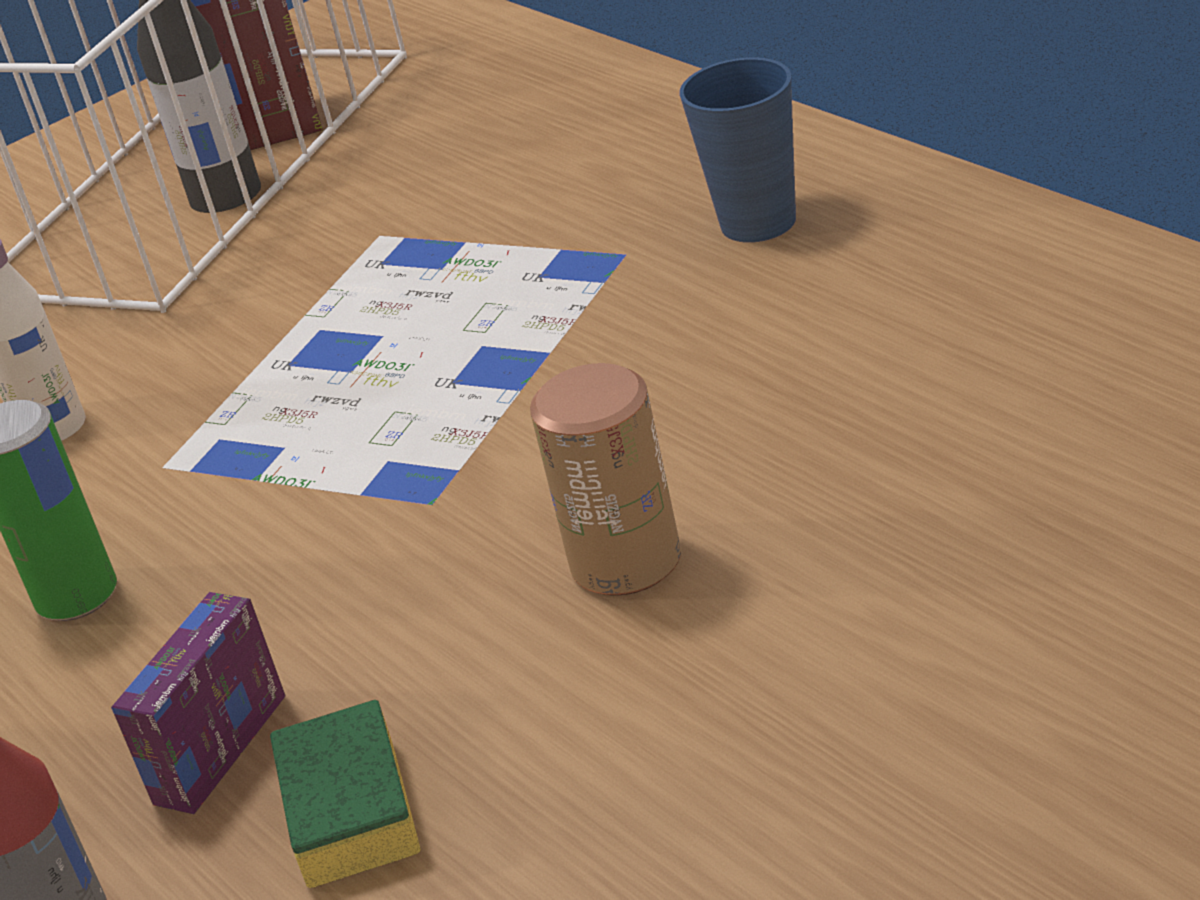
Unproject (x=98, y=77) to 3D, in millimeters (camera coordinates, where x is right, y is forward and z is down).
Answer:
(-419, 1815, -311)

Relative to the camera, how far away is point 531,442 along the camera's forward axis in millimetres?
1391

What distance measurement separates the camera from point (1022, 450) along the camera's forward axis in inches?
50.67

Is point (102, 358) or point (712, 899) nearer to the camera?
point (712, 899)

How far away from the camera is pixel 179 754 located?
1146 mm

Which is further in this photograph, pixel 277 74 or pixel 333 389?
pixel 277 74

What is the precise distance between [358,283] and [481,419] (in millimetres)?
228

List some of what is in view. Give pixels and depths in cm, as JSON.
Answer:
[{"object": "can", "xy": [606, 478], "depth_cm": 119.5}, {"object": "cup", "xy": [745, 144], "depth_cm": 148.7}]

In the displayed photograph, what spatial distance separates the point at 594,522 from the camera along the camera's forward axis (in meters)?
1.213

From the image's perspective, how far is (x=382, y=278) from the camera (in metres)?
1.600

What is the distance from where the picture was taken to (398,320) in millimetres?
1546

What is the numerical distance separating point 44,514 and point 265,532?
0.477ft

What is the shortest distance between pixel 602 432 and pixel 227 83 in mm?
663

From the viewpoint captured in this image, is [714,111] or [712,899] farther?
[714,111]

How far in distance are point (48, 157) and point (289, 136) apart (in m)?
0.197

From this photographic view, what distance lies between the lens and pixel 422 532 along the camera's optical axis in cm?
133.4

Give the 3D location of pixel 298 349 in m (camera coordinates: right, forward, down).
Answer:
(-0.213, 1.540, -0.071)

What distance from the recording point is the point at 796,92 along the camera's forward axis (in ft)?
11.920
